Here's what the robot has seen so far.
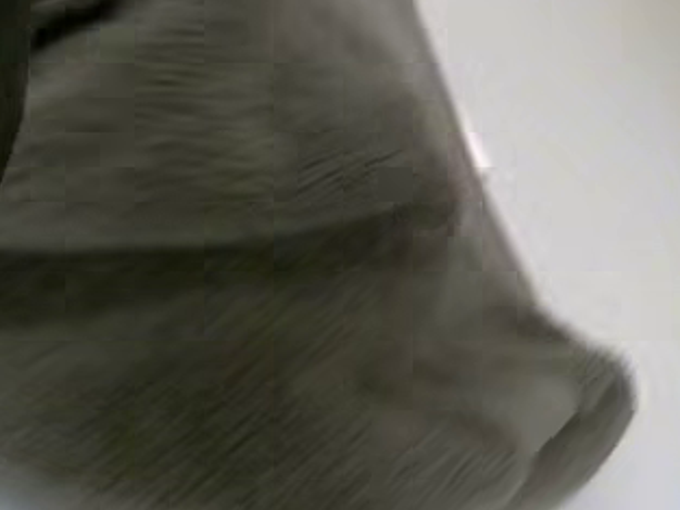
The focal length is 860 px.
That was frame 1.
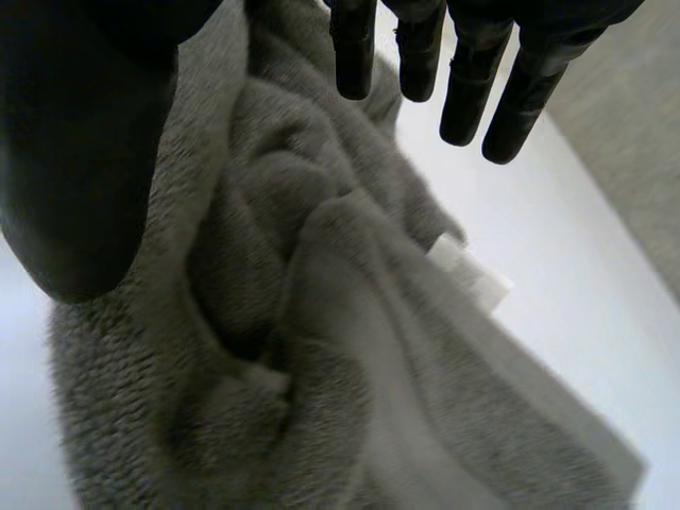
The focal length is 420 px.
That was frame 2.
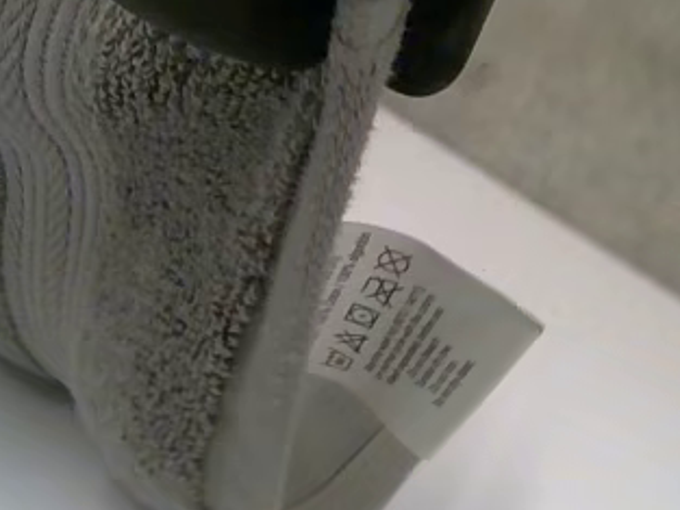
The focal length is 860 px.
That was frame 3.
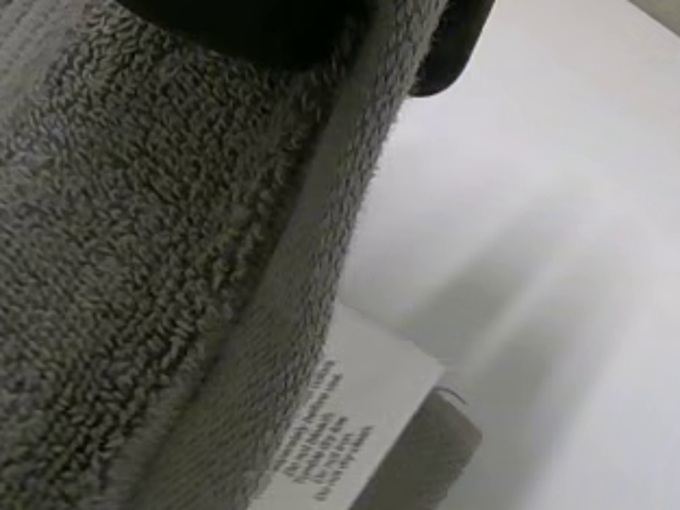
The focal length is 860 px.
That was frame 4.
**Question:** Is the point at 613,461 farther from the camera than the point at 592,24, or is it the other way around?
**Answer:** point at 592,24

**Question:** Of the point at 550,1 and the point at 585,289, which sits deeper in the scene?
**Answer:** point at 550,1

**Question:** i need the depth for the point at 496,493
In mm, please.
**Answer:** 268

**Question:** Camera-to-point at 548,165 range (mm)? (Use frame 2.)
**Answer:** 658

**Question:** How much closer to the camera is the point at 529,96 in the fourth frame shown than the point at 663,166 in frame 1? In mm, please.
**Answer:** 126

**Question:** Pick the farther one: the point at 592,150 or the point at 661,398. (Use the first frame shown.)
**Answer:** point at 592,150

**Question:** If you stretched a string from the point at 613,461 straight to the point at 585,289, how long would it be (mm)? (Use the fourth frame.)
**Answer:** 73

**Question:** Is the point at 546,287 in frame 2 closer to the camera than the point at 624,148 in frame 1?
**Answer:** Yep

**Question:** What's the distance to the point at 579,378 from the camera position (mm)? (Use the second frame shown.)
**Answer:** 381

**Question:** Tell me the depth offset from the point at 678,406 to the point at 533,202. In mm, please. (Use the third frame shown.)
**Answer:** 154

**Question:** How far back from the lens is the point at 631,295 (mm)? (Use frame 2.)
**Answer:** 529

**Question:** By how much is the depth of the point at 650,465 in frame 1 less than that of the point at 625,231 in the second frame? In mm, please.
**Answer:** 275

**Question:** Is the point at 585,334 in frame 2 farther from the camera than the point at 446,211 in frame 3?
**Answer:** Nope

